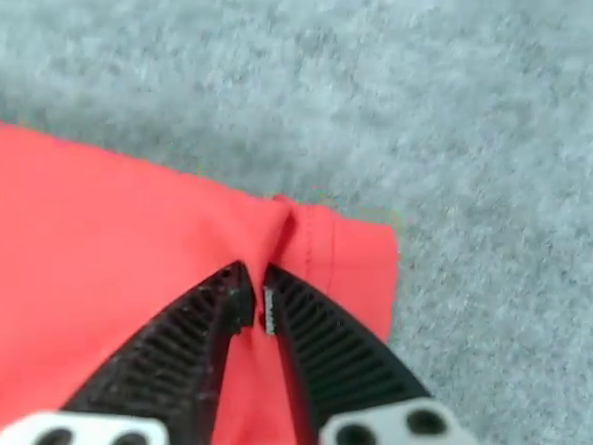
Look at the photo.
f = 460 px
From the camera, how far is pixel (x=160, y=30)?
Pixel (x=160, y=30) sits about 155 mm away.
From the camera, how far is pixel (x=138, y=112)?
Pixel (x=138, y=112) sits about 156 mm away.
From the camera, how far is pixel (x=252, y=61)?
Pixel (x=252, y=61) sits about 157 mm away.
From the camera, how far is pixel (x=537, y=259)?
Pixel (x=537, y=259) sits about 186 mm away.
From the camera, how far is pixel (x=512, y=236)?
Pixel (x=512, y=236) sits about 182 mm away.
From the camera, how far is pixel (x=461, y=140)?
Pixel (x=461, y=140) sits about 172 mm away.
